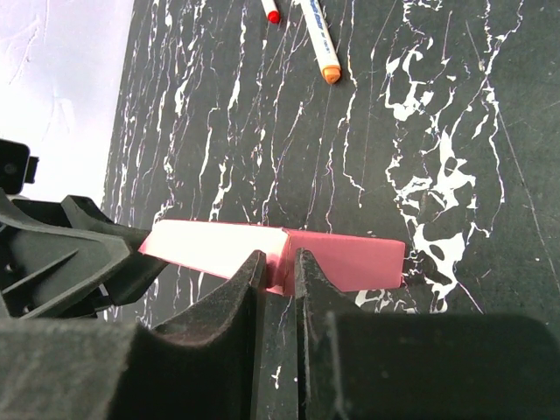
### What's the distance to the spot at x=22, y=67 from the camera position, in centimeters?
59

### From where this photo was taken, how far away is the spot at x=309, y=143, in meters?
0.27

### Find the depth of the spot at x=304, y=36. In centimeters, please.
28

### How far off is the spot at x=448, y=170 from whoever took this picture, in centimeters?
18

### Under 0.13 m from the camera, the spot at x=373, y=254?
No.

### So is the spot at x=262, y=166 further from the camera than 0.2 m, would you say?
Yes.

